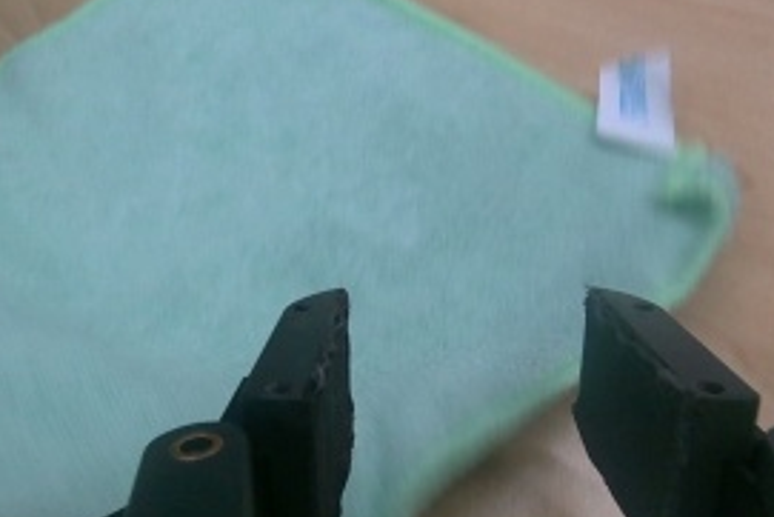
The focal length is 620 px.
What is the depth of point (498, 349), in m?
0.16
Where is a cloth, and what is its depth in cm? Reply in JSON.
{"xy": [238, 218], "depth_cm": 19.5}
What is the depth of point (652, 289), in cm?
16.6
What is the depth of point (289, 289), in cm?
18.0
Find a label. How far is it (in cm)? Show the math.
Position in the image: (635, 101)
Endpoints: (598, 104), (669, 104)
Apparent size = 669 - 598 = 71 px
Real size ≈ 2.2 cm
Distance = focal length * real size / apparent size = 620 * 2.2 / 71 = 19.2 cm
